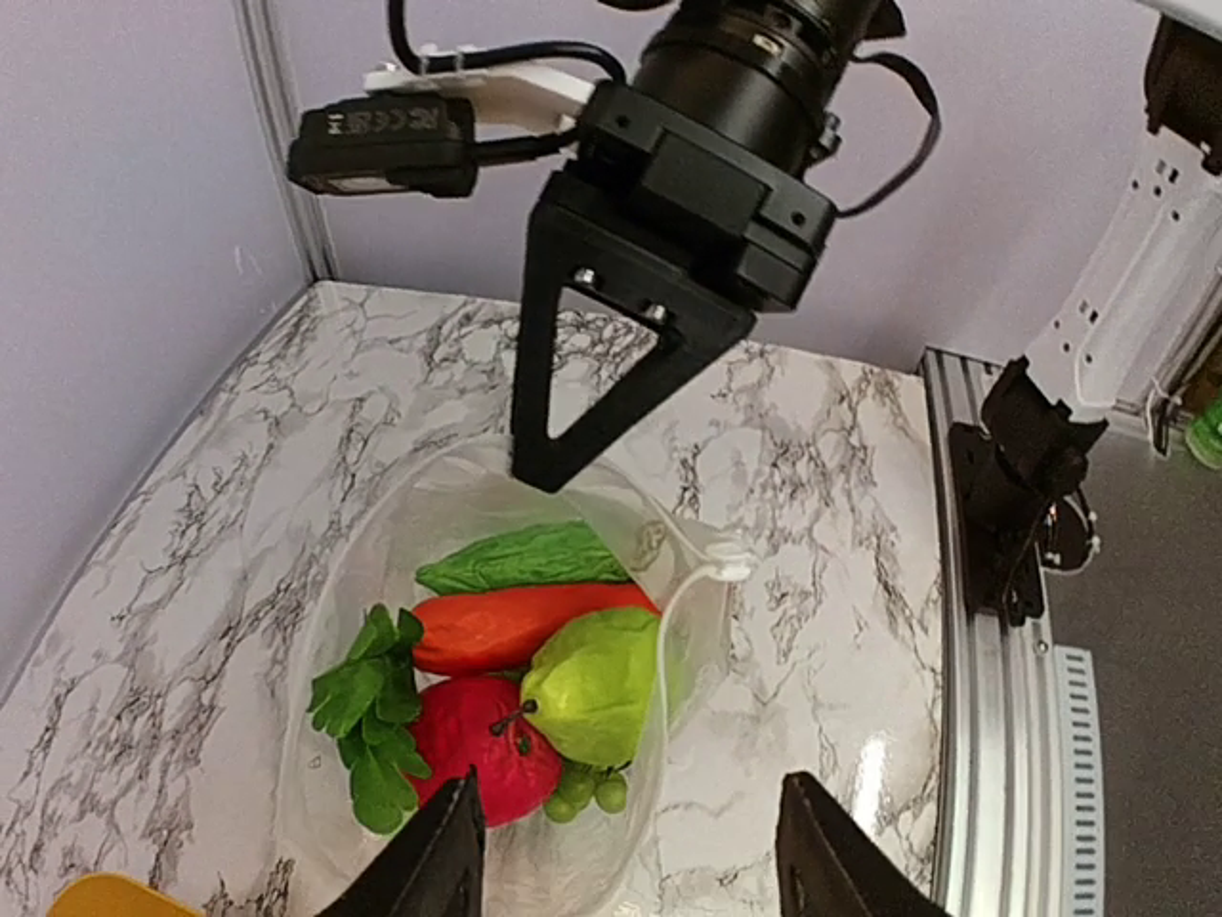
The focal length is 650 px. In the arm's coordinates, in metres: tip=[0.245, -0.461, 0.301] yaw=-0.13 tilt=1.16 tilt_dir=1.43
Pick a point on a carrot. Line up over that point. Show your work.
Carrot: pixel (518, 625)
Where the gripper would land: (619, 905)
Gap right in the picture: about -0.048 m
Gap up in the picture: about 0.117 m
Picture right, in the arm's axes = (cos(yaw), sin(yaw)) = (cos(-0.13), sin(-0.13)) = (0.992, -0.130)
Picture up, in the arm's axes = (-sin(yaw), cos(yaw)) = (0.130, 0.992)
Move = gap right * picture right + gap up * picture up = -0.048 * (0.992, -0.130) + 0.117 * (0.130, 0.992) = (-0.032, 0.122) m
Goal = tip + move = (0.245, -0.461) + (-0.032, 0.122) = (0.213, -0.339) m
Length of the move = sqrt((-0.032)^2 + 0.122^2) = 0.126 m
Lined up already (within 0.02 m)? 0.126 >= 0.02, so no
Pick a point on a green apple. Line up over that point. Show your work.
Green apple: pixel (602, 684)
Where the gripper would land: (619, 905)
Gap right in the picture: about -0.007 m
Gap up in the picture: about 0.073 m
Picture right, in the arm's axes = (cos(yaw), sin(yaw)) = (cos(-0.13), sin(-0.13)) = (0.992, -0.130)
Picture up, in the arm's axes = (-sin(yaw), cos(yaw)) = (0.130, 0.992)
Move = gap right * picture right + gap up * picture up = -0.007 * (0.992, -0.130) + 0.073 * (0.130, 0.992) = (0.003, 0.073) m
Goal = tip + move = (0.245, -0.461) + (0.003, 0.073) = (0.248, -0.388) m
Length of the move = sqrt(0.003^2 + 0.073^2) = 0.073 m
Lined up already (within 0.02 m)? 0.073 >= 0.02, so no
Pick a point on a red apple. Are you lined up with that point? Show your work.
Red apple: pixel (476, 746)
Where the gripper would land: (619, 905)
Gap right in the picture: about -0.060 m
Gap up in the picture: about 0.057 m
Picture right, in the arm's axes = (cos(yaw), sin(yaw)) = (cos(-0.13), sin(-0.13)) = (0.992, -0.130)
Picture up, in the arm's axes = (-sin(yaw), cos(yaw)) = (0.130, 0.992)
Move = gap right * picture right + gap up * picture up = -0.060 * (0.992, -0.130) + 0.057 * (0.130, 0.992) = (-0.052, 0.064) m
Goal = tip + move = (0.245, -0.461) + (-0.052, 0.064) = (0.193, -0.397) m
Length of the move = sqrt((-0.052)^2 + 0.064^2) = 0.082 m
Lined up (within 0.02 m)? 0.082 >= 0.02, so no
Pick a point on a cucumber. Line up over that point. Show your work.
Cucumber: pixel (524, 558)
Where the gripper would land: (619, 905)
Gap right in the picture: about -0.050 m
Gap up in the picture: about 0.162 m
Picture right, in the arm's axes = (cos(yaw), sin(yaw)) = (cos(-0.13), sin(-0.13)) = (0.992, -0.130)
Picture up, in the arm's axes = (-sin(yaw), cos(yaw)) = (0.130, 0.992)
Move = gap right * picture right + gap up * picture up = -0.050 * (0.992, -0.130) + 0.162 * (0.130, 0.992) = (-0.029, 0.167) m
Goal = tip + move = (0.245, -0.461) + (-0.029, 0.167) = (0.216, -0.294) m
Length of the move = sqrt((-0.029)^2 + 0.167^2) = 0.169 m
Lined up already (within 0.02 m)? 0.169 >= 0.02, so no
